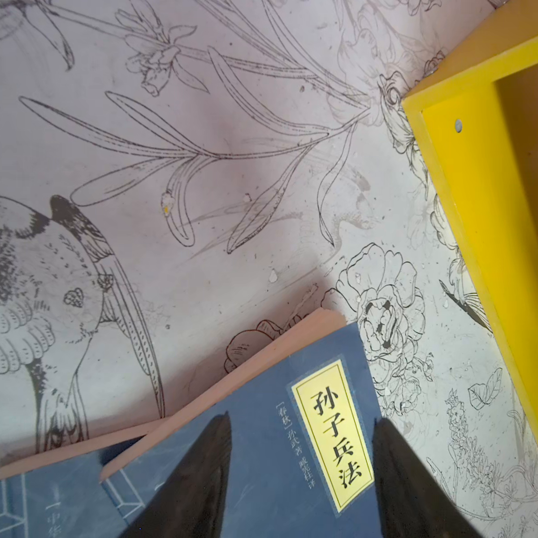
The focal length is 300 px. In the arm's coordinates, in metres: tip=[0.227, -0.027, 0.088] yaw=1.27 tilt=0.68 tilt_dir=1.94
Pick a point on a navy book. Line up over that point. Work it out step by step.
Navy book: pixel (295, 475)
Spot straight below the gripper: (215, 354)
Error right in the image ≈ 0.032 m
Error up in the image ≈ -0.059 m
Image right, in the arm's axes = (cos(yaw), sin(yaw)) = (cos(1.27), sin(1.27)) = (0.296, 0.955)
Image up, in the arm's axes = (-sin(yaw), cos(yaw)) = (-0.955, 0.296)
Move = error right * image right + error up * image up = 0.032 * (0.296, 0.955) + (-0.059) * (-0.955, 0.296) = (0.066, 0.013) m
Target = tip + move = (0.227, -0.027) + (0.066, 0.013) = (0.293, -0.014) m
Distance to move = sqrt(0.066^2 + 0.013^2) = 0.067 m
Already lined up (within 0.02 m)? 0.067 >= 0.02, so no
